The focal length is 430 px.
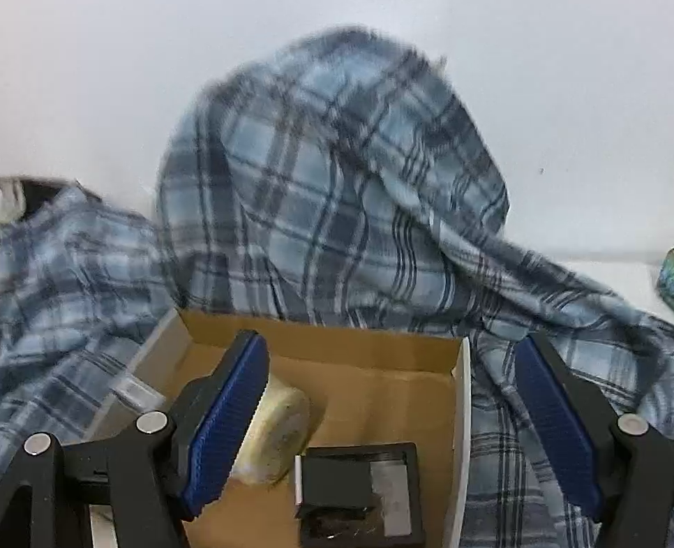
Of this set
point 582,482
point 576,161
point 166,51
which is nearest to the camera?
point 582,482

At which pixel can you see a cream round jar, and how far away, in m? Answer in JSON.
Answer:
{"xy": [278, 433], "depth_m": 0.234}

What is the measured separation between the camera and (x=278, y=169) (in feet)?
0.87

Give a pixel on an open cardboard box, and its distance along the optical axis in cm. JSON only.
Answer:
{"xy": [463, 429], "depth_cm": 23.0}

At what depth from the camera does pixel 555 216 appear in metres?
0.39

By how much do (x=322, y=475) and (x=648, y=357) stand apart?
0.20 m

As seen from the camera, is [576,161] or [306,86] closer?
[306,86]

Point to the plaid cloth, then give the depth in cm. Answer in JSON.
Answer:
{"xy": [334, 192], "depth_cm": 26.3}

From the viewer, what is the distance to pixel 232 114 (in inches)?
10.10

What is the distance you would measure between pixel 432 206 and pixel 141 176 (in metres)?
0.40

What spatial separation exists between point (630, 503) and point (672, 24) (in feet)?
1.30

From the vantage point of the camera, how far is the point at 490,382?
284 mm

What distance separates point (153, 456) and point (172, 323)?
0.964ft

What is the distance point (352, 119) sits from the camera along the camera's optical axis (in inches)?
9.34

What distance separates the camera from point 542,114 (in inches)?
13.05

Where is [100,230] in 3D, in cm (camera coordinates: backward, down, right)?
(-39.5, -3.8, -24.7)

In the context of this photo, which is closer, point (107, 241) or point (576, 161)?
point (576, 161)

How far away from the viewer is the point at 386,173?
0.815 feet

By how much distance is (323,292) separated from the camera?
11.73 inches

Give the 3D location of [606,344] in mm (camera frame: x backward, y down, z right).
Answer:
(-243, 52, 177)
